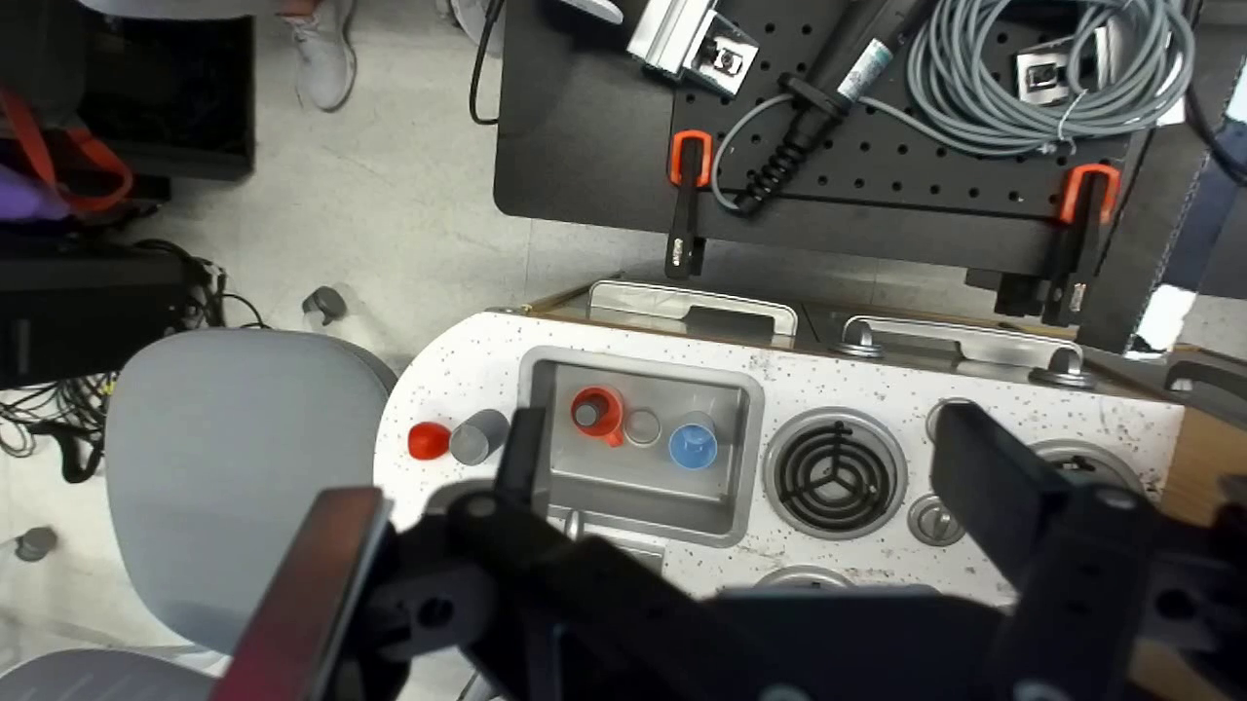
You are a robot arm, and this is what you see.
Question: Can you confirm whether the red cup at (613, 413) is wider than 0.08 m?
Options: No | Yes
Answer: No

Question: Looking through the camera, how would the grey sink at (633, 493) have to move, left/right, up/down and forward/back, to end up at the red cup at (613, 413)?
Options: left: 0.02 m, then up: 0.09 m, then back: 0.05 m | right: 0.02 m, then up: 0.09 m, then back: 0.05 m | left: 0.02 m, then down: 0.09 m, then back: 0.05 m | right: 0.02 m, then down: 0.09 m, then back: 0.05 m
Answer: left: 0.02 m, then up: 0.09 m, then back: 0.05 m

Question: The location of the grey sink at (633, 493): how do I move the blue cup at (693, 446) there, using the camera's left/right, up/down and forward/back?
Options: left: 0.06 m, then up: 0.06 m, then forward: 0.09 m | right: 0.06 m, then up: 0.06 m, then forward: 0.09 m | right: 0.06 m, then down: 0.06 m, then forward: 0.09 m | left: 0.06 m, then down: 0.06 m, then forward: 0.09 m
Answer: left: 0.06 m, then down: 0.06 m, then forward: 0.09 m

